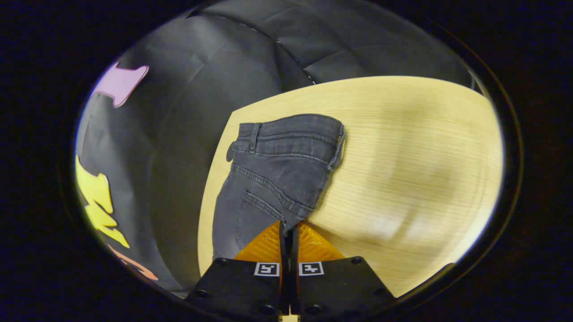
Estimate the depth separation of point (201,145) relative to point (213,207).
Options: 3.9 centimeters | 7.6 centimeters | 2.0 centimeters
7.6 centimeters

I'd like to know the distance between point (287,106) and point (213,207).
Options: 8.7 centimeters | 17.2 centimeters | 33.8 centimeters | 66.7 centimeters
33.8 centimeters

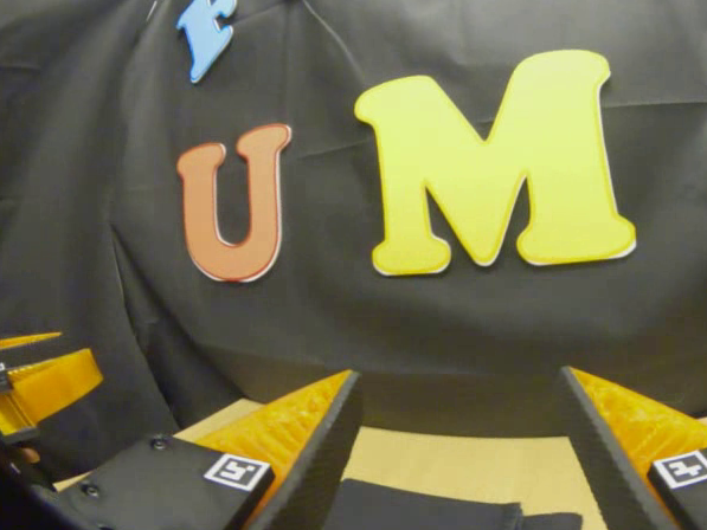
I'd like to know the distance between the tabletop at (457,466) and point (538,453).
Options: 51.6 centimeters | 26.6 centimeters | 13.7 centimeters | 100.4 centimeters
13.7 centimeters

